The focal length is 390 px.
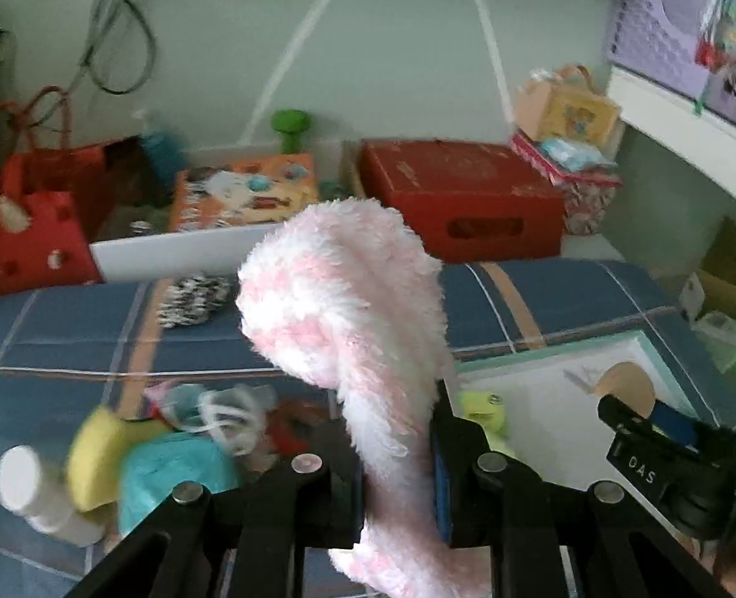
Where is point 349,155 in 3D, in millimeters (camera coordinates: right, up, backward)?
(-38, 279, -719)

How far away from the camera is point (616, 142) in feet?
2.33

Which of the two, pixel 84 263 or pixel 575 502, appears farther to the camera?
pixel 84 263

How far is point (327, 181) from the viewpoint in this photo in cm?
74.9

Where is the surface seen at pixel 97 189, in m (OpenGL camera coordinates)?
(-0.413, 0.161, -0.463)

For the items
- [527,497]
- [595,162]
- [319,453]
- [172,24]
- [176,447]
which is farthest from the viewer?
[595,162]

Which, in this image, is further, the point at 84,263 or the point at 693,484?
the point at 84,263

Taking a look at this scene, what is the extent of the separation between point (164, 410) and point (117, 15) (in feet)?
2.30

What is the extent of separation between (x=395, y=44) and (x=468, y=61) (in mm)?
156

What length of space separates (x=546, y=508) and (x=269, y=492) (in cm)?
5.4

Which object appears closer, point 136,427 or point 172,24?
point 136,427

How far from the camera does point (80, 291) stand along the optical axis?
42.4 cm

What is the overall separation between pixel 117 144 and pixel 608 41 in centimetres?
103.8

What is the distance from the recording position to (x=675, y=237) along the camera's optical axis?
113.2cm

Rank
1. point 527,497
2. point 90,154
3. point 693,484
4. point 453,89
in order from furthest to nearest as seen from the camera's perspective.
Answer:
1. point 453,89
2. point 90,154
3. point 693,484
4. point 527,497

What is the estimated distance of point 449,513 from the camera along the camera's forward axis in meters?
0.07

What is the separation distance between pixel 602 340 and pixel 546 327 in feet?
0.24

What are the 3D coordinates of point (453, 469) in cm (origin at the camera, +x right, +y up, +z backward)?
(1.8, -3.7, -7.6)

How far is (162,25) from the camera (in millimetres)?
494

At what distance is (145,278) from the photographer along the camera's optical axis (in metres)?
0.49

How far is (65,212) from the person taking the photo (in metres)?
0.40

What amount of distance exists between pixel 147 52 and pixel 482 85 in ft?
2.21

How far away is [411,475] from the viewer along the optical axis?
0.08 m
